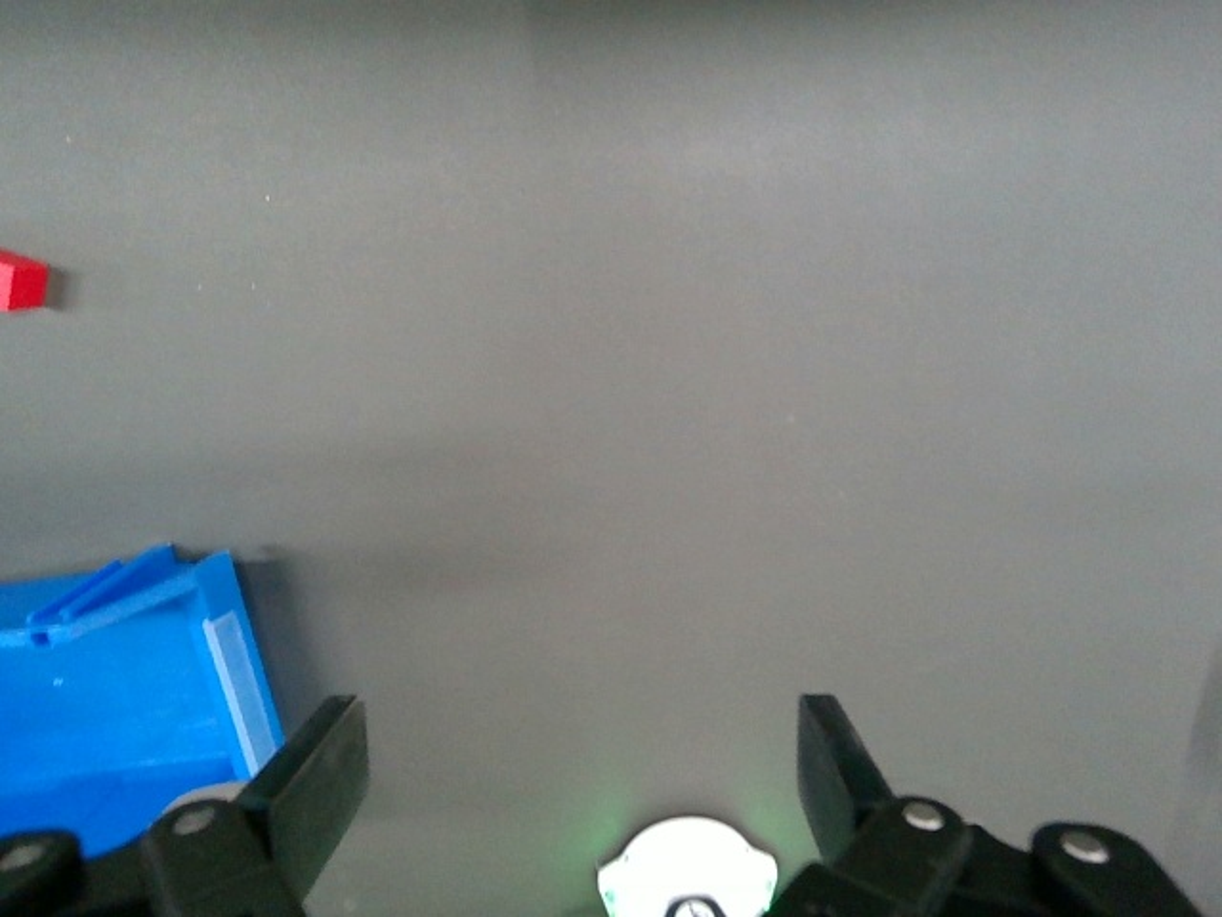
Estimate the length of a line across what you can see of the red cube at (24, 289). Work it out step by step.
Physical size ≈ 3.9 cm
Edge pixels: (24, 256), (24, 308)
Size in pixels = 308 - 256 = 52 px
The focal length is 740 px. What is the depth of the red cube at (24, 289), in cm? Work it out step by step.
Depth = focal length · physical size / size in pixels = 740 · 3.9 / 52 = 55.5 cm
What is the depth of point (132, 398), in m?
0.610
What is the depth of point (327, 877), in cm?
77.5
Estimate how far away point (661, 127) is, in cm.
55.9
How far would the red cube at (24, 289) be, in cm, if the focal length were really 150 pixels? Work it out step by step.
Depth = focal length · physical size / size in pixels = 150 · 3.9 / 52 = 11.2 cm
